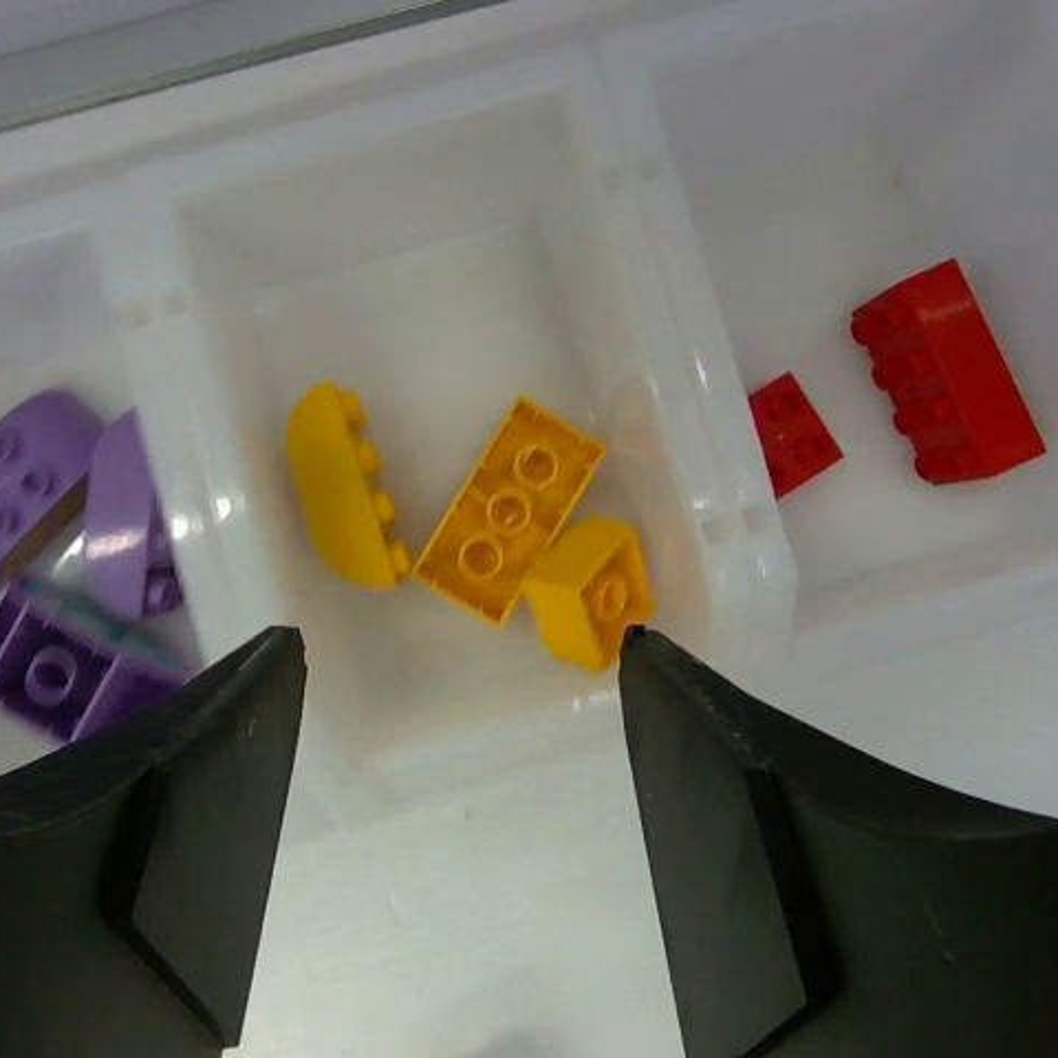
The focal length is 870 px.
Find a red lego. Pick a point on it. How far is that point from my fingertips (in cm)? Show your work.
Where the fingertips would meet: at (457, 647), depth ≈ 14.9 cm
Red lego: at (937, 362), depth ≈ 25.2 cm
Ahead = object depth - fingertip depth = 25.2 - 14.9 = 10.3 cm
Right of the fingertips ≈ 14.1 cm
Down from the fingertips ≈ -6.8 cm
Total distance = sqrt(ahead^2 + right^2 + down^2) = sqrt(10.3^2 + 14.1^2 + (-6.8)^2) = 18.7 cm
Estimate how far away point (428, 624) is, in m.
0.278
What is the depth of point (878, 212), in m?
0.281
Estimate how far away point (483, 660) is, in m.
0.278
